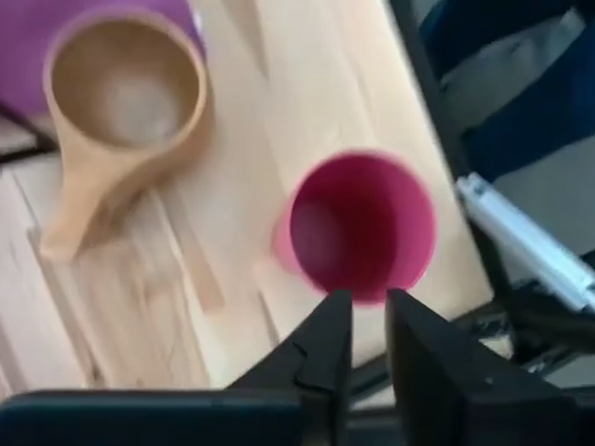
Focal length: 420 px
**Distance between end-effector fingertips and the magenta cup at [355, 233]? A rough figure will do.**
215 mm

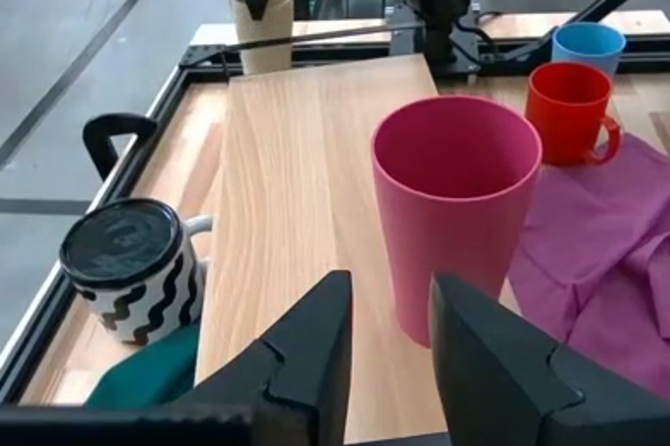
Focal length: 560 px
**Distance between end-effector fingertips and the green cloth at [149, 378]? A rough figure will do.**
368 mm

